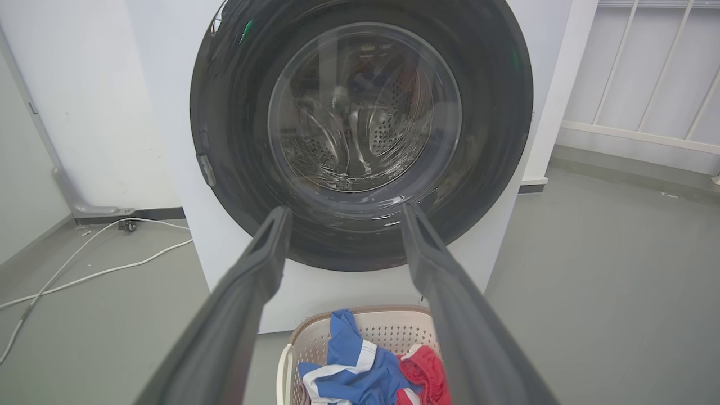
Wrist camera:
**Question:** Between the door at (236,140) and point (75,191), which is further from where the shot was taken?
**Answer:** That would be point (75,191).

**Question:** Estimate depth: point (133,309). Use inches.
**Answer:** 28.3 in, roughly.

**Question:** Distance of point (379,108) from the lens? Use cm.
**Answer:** I'd say 45.7 cm.

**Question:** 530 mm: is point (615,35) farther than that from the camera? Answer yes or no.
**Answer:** yes

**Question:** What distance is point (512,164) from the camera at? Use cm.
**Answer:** That's 44.2 cm.

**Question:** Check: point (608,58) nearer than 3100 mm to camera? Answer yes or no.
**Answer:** yes

